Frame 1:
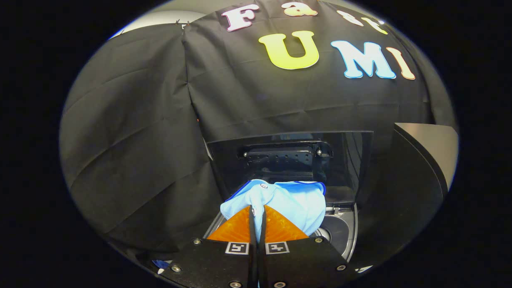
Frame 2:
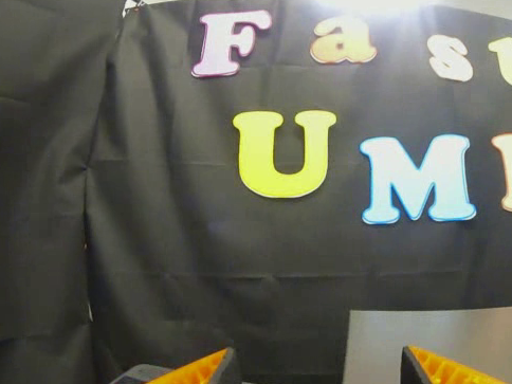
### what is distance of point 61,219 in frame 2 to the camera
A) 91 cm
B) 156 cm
A)

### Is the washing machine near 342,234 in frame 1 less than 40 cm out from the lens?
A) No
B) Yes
B)

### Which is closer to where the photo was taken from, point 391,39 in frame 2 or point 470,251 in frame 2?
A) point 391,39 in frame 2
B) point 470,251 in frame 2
B)

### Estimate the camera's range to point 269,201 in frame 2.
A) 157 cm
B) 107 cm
B)

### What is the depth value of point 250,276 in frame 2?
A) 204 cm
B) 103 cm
B)

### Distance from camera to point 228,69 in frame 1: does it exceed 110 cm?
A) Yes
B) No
B)

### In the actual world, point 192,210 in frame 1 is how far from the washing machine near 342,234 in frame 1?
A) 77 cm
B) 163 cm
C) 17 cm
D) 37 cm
A)

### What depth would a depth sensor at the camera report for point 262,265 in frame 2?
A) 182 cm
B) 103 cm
B)

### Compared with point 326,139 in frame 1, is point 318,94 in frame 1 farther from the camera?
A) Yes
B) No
A)

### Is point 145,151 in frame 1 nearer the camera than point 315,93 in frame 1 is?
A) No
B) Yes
B)

